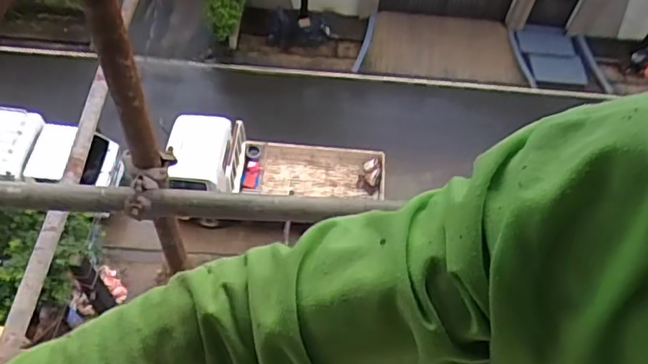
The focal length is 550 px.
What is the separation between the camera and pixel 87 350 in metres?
0.280

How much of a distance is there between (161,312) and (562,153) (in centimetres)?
20.7

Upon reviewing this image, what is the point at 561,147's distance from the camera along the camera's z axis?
0.763ft

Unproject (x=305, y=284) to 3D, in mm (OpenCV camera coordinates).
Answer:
(-9, 51, 271)

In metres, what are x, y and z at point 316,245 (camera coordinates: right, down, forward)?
(-0.004, 0.033, 0.287)

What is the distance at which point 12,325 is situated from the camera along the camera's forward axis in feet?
4.075

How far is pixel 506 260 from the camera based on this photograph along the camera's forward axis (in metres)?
0.227

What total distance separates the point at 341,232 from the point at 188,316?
91mm

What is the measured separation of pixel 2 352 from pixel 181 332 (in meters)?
1.148

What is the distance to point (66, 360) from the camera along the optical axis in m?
0.277

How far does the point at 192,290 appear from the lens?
0.290 m

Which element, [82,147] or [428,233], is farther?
[82,147]

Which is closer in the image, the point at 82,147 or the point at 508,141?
the point at 508,141

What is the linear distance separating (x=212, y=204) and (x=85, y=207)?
0.220 m

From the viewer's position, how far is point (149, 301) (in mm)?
290

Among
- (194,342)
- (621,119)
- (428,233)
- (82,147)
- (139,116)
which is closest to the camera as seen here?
(621,119)

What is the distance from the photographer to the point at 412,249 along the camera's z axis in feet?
0.832

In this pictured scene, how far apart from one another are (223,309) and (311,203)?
0.659 meters

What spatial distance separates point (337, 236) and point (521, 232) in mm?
100

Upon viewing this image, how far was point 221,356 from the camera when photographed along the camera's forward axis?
282 mm

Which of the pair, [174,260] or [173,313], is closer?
[173,313]

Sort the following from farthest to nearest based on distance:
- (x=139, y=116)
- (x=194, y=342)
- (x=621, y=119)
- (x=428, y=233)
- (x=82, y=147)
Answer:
(x=82, y=147)
(x=139, y=116)
(x=194, y=342)
(x=428, y=233)
(x=621, y=119)

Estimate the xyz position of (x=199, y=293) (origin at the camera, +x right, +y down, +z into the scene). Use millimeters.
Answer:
(-66, 59, 289)
